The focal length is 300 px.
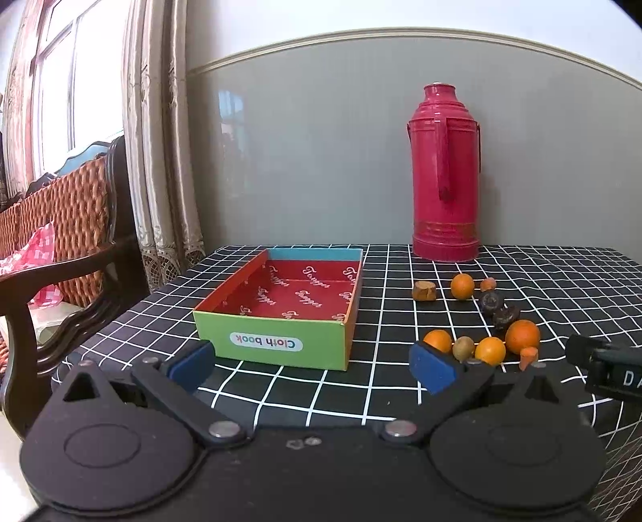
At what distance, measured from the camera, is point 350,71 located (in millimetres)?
603

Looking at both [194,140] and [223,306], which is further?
[194,140]

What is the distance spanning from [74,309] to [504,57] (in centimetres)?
138.7

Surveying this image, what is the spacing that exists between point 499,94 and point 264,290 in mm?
700

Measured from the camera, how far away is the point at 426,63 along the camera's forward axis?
0.55 meters

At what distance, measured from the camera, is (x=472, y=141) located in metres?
0.48

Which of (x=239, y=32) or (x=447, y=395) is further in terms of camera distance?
(x=239, y=32)

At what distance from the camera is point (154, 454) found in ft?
0.15

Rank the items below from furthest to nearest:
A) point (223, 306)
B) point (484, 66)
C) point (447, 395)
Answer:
point (484, 66)
point (223, 306)
point (447, 395)

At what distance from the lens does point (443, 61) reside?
53.7 cm

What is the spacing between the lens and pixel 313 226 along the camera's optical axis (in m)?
0.75

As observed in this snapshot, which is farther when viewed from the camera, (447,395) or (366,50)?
(366,50)

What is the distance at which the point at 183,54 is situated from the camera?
0.60 m

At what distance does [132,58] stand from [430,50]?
0.79m

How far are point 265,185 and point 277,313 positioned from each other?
45.0 cm

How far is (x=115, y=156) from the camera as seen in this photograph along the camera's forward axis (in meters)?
0.69

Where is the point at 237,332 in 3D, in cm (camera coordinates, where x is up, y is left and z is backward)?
(-6.1, 7.9, -29.2)

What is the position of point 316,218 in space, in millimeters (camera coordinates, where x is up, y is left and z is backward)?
(133, -4, -741)

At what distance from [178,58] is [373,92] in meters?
0.53

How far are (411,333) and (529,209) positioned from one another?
0.54m

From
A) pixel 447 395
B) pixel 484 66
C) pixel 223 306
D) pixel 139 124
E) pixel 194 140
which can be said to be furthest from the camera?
pixel 194 140

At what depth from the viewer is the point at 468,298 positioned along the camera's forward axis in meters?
0.39

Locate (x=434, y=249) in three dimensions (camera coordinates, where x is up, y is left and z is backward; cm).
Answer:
(4.5, -23.6, -55.8)
